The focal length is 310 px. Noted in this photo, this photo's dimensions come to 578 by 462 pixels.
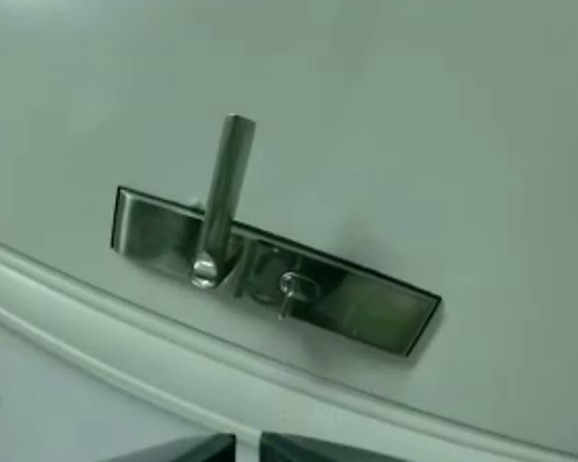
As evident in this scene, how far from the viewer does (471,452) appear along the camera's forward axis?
30.8 centimetres

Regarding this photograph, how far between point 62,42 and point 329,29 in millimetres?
277

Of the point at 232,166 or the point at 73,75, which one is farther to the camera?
the point at 73,75

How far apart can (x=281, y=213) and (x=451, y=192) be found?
0.149 m

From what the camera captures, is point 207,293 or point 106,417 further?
point 106,417

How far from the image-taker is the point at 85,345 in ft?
1.057

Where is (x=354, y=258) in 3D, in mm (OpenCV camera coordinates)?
(60, 25, 284)

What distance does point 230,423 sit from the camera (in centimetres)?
31.2

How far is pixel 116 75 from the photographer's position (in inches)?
10.76

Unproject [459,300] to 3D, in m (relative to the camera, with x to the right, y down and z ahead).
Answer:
(0.165, 0.062, 0.281)

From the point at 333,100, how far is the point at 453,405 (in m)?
0.342

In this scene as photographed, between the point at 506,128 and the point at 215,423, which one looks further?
the point at 215,423

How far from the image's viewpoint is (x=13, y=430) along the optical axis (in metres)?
0.430

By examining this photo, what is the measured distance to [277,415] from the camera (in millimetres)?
314

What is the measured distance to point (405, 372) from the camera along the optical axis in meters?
0.303

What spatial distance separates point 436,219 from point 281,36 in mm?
205

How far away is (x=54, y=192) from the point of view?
307 mm

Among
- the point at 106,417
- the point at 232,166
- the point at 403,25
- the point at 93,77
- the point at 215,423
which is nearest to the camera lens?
the point at 232,166

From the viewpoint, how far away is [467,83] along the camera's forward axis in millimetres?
245

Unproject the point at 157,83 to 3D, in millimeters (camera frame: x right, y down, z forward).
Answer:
(-119, -144, 271)

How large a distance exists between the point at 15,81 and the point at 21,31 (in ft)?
0.204

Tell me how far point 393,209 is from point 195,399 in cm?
29.6

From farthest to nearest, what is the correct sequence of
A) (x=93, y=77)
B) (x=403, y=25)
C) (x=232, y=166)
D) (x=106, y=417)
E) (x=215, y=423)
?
(x=106, y=417)
(x=215, y=423)
(x=93, y=77)
(x=403, y=25)
(x=232, y=166)
